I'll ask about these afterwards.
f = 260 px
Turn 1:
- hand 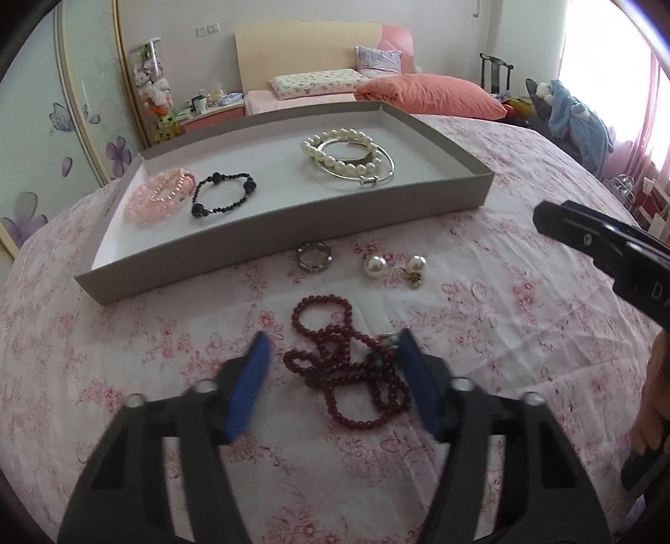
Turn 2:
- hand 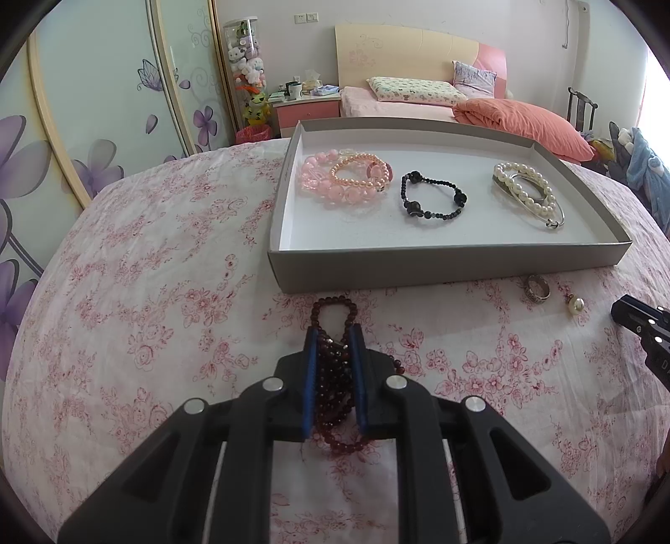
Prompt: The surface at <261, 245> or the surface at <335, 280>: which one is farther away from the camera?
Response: surface at <261, 245>

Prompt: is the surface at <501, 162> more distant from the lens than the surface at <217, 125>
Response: no

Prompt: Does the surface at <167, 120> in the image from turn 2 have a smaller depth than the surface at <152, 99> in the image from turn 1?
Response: yes

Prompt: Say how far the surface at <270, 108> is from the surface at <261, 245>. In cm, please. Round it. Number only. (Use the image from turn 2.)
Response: 187

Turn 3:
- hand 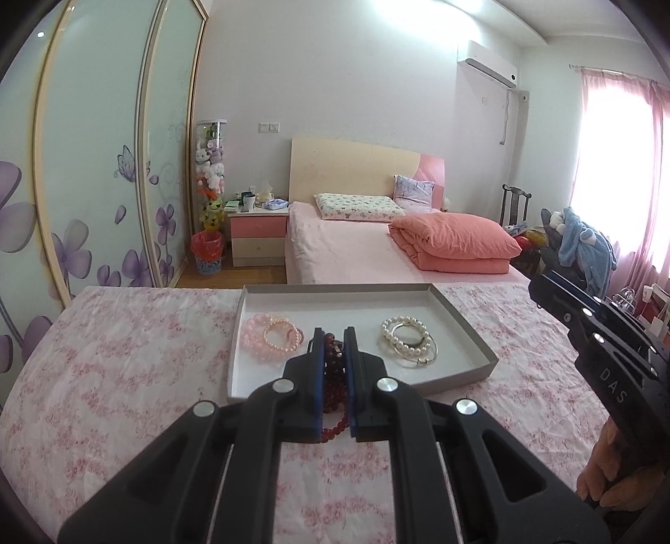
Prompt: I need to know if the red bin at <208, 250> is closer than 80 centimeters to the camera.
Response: no

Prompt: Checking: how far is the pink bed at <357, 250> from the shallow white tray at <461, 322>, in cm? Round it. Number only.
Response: 107

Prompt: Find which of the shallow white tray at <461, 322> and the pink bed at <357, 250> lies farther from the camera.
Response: pink bed

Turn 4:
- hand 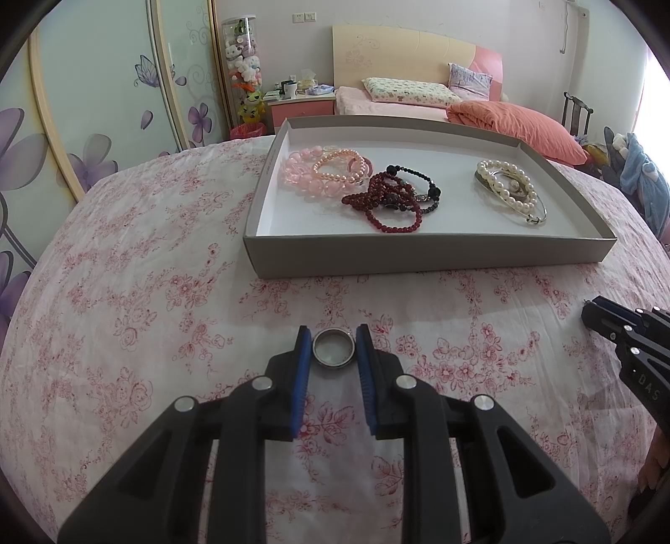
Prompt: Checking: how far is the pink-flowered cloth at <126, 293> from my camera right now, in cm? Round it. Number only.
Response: 15

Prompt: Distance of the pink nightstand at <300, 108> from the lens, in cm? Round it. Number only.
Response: 152

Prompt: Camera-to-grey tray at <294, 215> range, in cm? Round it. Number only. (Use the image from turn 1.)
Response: 14

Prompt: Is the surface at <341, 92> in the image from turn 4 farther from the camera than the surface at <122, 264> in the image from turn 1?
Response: yes

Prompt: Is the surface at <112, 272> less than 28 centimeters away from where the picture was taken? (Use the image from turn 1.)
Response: yes

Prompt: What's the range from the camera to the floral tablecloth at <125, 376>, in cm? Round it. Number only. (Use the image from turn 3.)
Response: 22

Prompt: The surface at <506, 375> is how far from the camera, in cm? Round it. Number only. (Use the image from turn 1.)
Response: 11

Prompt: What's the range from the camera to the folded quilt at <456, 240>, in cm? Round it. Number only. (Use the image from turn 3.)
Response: 121

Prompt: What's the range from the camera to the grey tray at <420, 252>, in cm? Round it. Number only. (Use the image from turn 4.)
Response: 14

